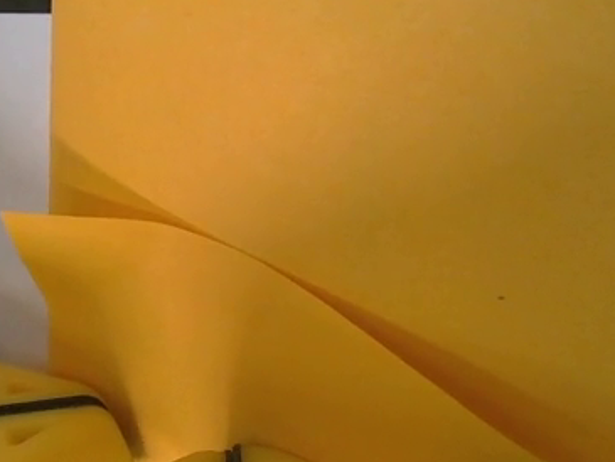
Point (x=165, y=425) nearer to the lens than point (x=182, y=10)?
no
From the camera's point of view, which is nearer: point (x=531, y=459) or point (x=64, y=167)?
point (x=531, y=459)
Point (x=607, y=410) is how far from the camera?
about 6.5 centimetres
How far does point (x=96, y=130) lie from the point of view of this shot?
about 9.0 centimetres
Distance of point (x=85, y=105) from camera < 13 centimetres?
yes
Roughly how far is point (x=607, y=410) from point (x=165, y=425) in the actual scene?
about 6.2 centimetres
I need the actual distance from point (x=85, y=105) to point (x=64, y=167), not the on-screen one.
about 1.1 centimetres
